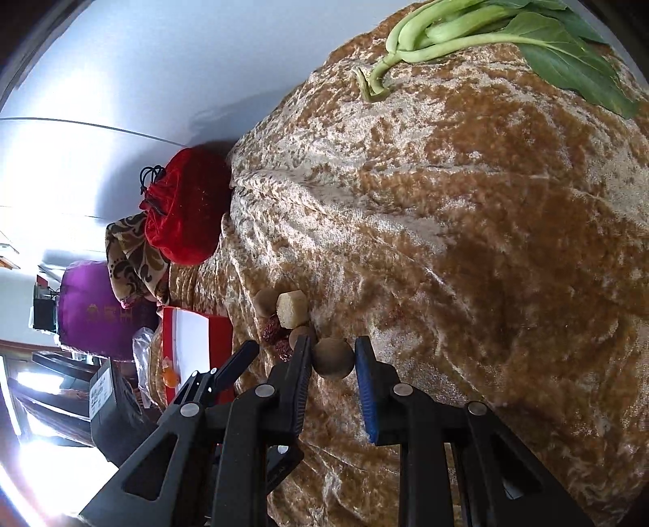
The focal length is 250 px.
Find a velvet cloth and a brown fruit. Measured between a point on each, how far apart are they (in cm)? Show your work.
Velvet cloth: at (487, 243), depth: about 10.3 cm
Brown fruit: at (333, 359), depth: about 11.5 cm
Gap across the image: about 9.3 cm
Depth gap = 11.5 - 10.3 = 1.2 cm
Total distance = sqrt(gap across the image^2 + depth gap^2) = sqrt(9.3^2 + 1.2^2) = 9.4 cm
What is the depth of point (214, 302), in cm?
30.0
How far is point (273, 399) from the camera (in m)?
0.076
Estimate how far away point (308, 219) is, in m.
0.192
